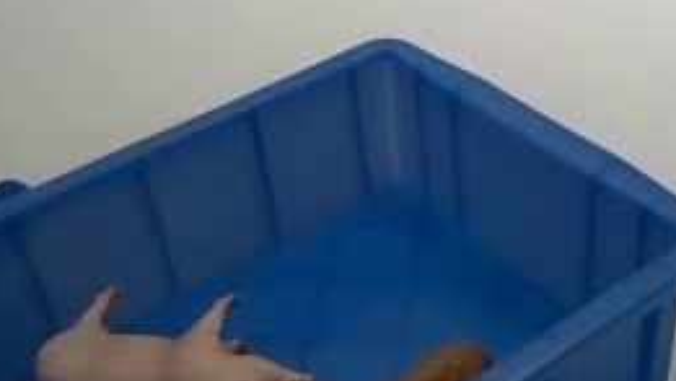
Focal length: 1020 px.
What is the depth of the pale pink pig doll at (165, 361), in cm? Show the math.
True size ≈ 8.4 cm
Edges: (40, 353), (288, 369)
Size in pixels = sqrt((288 - 40)^2 + (369 - 353)^2) = 249 px
Depth = focal length * true size / size in pixels = 1020 * 8.4 / 249 = 34.4 cm
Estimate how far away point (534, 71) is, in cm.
53.3
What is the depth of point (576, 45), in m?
0.550
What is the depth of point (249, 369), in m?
0.342
